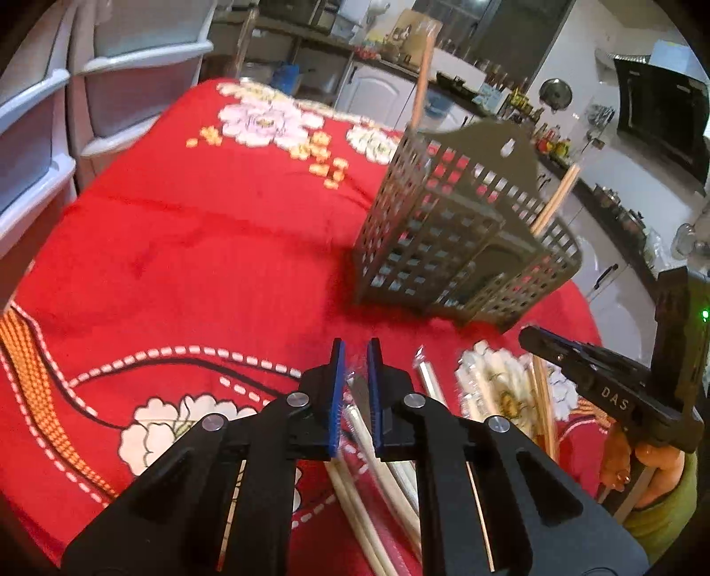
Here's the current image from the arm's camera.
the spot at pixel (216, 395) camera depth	125 mm.
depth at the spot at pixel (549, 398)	191 mm.
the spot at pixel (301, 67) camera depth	1306 mm.
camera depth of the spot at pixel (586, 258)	759 mm.
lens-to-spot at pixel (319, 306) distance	189 mm.
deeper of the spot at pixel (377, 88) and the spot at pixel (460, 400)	The spot at pixel (377, 88).
